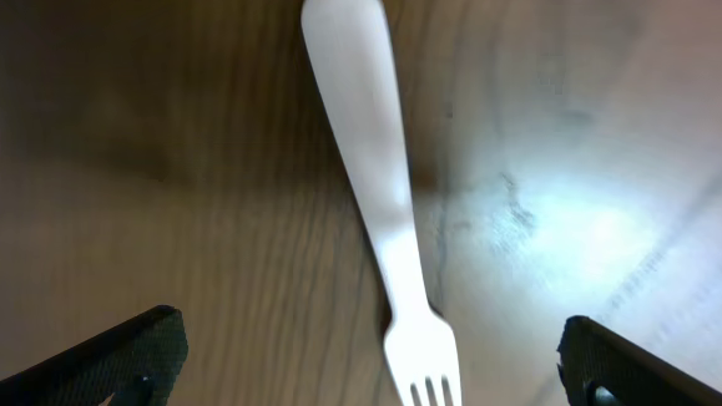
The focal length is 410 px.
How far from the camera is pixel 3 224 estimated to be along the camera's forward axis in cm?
13.2

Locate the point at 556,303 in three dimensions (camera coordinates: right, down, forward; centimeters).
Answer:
(6.9, 3.5, 14.1)

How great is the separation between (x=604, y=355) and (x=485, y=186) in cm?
5.9

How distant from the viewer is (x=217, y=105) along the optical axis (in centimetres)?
11.6

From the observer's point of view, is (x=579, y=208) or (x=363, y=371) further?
(x=363, y=371)

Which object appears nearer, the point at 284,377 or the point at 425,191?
the point at 425,191

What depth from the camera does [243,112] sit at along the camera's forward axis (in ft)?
0.384

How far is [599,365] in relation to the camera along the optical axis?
7.9 centimetres

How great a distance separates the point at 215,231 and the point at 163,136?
3.3cm

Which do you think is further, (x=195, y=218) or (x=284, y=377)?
(x=284, y=377)

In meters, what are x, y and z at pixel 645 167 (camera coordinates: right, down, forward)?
(0.088, -0.011, 0.121)

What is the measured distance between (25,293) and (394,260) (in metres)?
0.128

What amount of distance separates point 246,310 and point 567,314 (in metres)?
0.114

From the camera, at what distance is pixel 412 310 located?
0.449 feet

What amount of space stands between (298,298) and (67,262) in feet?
0.255

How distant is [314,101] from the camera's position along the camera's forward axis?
0.379 feet

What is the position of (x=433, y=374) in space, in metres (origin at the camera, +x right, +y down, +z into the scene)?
(0.027, 0.063, 0.150)

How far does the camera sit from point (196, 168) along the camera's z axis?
0.124m

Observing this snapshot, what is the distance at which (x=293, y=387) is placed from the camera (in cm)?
15.7

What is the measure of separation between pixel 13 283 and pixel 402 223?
0.134 metres

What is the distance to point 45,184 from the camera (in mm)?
126
